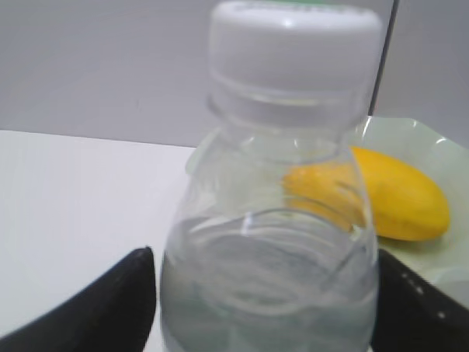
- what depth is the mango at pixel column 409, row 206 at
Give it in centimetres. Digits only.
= 24.6
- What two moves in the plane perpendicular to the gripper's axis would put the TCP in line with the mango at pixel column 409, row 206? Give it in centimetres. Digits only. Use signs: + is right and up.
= [10.0, -3.6]
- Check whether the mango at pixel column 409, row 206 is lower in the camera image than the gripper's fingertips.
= no
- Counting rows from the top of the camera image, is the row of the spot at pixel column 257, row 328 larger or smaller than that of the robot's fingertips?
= larger
